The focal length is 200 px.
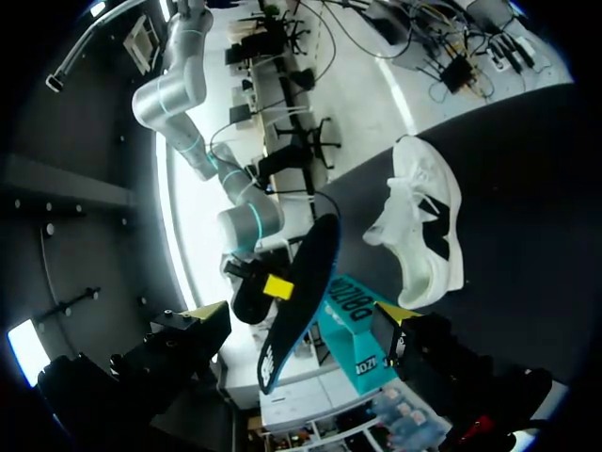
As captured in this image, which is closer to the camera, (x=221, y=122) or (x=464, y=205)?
(x=464, y=205)

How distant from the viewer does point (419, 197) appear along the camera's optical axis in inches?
10.17

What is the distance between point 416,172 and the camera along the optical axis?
0.249 meters

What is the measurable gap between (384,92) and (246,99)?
2.750 meters

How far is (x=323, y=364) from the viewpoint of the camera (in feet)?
10.107

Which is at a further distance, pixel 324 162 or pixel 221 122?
pixel 221 122

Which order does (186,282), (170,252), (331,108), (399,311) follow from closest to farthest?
1. (399,311)
2. (331,108)
3. (170,252)
4. (186,282)

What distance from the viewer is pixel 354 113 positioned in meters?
1.656

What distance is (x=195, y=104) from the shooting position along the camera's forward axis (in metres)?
0.346

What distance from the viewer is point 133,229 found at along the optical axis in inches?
95.06

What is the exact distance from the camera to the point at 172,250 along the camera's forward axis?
252.5 cm

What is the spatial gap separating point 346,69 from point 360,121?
23.86 inches

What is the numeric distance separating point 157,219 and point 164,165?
906 millimetres

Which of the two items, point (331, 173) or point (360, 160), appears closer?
point (360, 160)

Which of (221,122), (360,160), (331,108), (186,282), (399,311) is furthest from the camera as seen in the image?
(221,122)

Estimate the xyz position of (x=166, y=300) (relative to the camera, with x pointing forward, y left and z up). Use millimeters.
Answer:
(2699, 2321, -1203)

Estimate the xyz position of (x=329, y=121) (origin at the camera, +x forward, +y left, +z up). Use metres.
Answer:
(2.175, -0.346, 1.358)

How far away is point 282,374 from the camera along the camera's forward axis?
293.6 cm

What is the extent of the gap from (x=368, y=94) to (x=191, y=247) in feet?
10.876

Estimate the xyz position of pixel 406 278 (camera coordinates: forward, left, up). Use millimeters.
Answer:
(311, -186, -84)

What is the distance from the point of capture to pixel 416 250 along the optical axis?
25.3 cm

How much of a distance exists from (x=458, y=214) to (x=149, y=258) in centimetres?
366.7

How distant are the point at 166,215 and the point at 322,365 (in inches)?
145.75
